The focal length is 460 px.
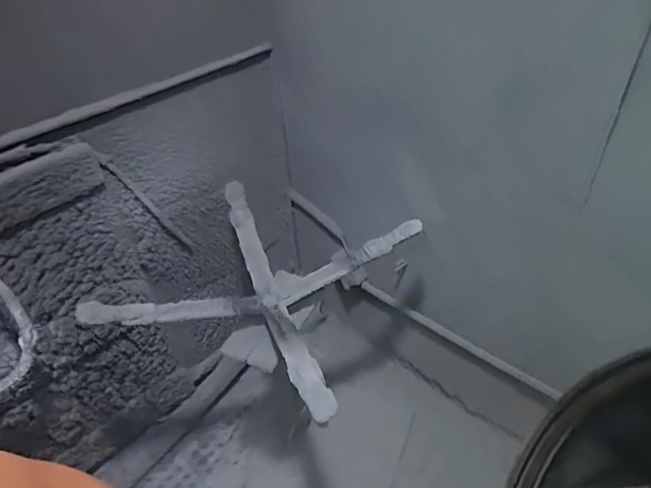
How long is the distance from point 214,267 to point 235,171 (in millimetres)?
323

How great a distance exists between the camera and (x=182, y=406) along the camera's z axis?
161.8 cm

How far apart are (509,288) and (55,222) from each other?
1.143 m

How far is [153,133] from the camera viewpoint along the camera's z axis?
1.156 metres

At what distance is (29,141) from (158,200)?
35.1 centimetres

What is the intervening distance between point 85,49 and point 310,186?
33.96 inches

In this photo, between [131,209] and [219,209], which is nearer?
[131,209]

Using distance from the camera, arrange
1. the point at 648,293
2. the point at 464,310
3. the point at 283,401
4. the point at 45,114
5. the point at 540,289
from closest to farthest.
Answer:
1. the point at 45,114
2. the point at 648,293
3. the point at 540,289
4. the point at 464,310
5. the point at 283,401

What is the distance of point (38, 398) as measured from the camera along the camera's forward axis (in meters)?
1.144

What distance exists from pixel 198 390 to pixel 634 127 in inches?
59.02

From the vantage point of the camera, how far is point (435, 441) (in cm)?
148.0

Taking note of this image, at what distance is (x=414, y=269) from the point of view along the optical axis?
142.6cm

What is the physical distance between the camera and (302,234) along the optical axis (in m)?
1.706

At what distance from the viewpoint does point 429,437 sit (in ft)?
4.907

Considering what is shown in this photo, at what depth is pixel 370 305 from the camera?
163.4 cm

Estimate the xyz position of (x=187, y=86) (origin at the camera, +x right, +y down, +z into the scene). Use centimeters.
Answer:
(-34.9, -40.0, 117.5)

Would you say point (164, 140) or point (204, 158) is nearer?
point (164, 140)

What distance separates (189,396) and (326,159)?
3.121ft

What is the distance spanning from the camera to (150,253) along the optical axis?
125.0 cm

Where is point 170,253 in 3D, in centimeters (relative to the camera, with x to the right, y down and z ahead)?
(-44.2, 2.8, 131.6)

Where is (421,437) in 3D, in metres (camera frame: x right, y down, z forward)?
(0.310, 0.629, 1.503)

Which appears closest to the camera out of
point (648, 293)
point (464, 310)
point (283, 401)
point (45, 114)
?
point (45, 114)

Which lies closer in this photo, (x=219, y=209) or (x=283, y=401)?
(x=219, y=209)
